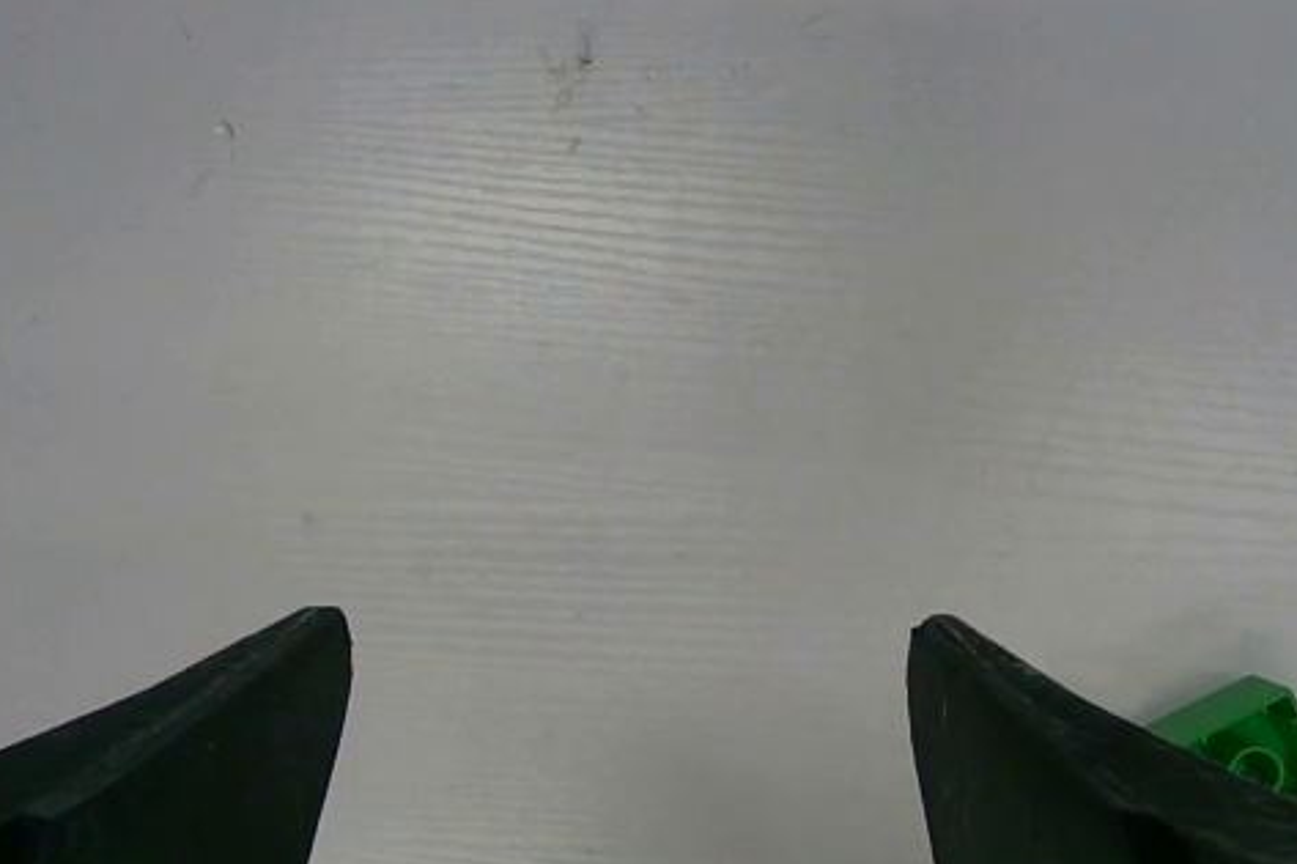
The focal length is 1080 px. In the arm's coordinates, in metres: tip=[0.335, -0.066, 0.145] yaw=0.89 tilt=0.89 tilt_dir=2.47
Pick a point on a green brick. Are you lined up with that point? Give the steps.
Green brick: at (1246, 728)
Spot straight below the gripper: (645, 583)
Error right in the image ≈ 0.144 m
Error up in the image ≈ -0.031 m
Image right, in the arm's axes = (cos(yaw), sin(yaw)) = (cos(0.89), sin(0.89)) = (0.629, 0.777)
Image up, in the arm's axes = (-sin(yaw), cos(yaw)) = (-0.777, 0.629)
Move = error right × image right + error up × image up = 0.144 × (0.629, 0.777) + (-0.031) × (-0.777, 0.629) = (0.115, 0.092) m
Goal = tip + move = (0.335, -0.066) + (0.115, 0.092) = (0.450, 0.026) m
Length of the move = √(0.115² + 0.092²) = 0.147 m
Lined up (within 0.02 m)? 0.147 ≥ 0.02, so no
